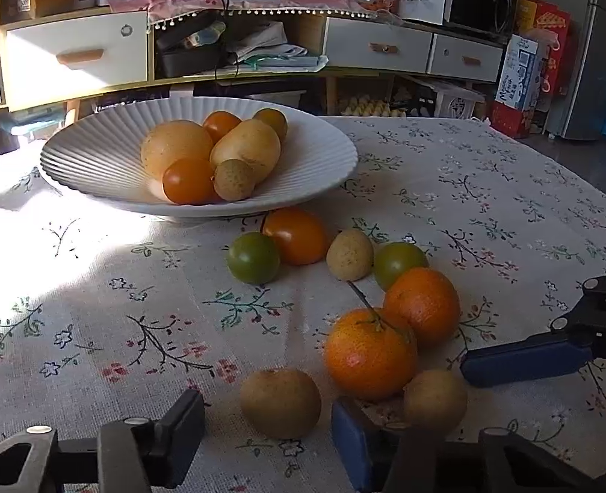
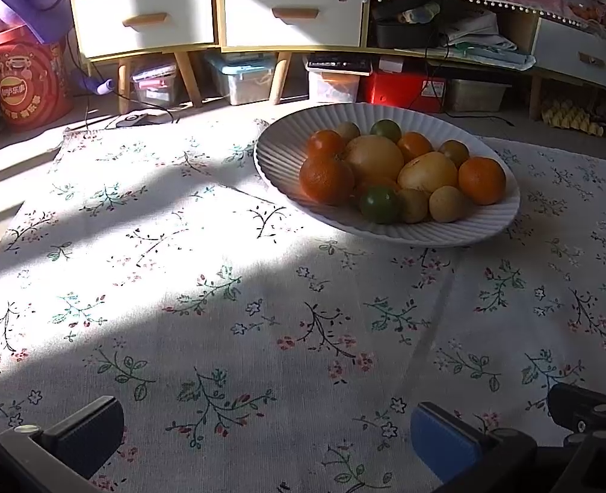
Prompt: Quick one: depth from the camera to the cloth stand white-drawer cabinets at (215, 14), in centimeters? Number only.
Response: 103.4

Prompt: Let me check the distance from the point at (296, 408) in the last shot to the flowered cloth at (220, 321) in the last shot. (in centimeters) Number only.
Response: 7.0

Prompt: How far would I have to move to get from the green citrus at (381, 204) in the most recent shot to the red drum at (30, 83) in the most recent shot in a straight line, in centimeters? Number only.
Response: 124.3

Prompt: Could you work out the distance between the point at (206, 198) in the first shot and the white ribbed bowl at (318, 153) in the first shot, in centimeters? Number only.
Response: 8.7

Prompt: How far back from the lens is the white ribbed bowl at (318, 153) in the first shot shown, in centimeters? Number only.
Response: 30.6

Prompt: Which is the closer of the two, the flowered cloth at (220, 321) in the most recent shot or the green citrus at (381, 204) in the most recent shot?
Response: flowered cloth

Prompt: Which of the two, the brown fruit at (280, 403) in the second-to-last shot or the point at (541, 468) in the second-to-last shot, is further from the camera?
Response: brown fruit at (280, 403) in the second-to-last shot

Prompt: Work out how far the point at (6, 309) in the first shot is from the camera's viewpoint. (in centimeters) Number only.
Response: 17.7

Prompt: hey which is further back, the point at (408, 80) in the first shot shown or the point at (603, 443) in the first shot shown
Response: point at (408, 80) in the first shot shown

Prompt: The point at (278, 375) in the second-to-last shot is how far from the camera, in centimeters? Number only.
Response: 14.9

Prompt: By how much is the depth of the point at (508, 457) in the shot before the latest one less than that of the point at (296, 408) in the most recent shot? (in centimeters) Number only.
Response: 12.8

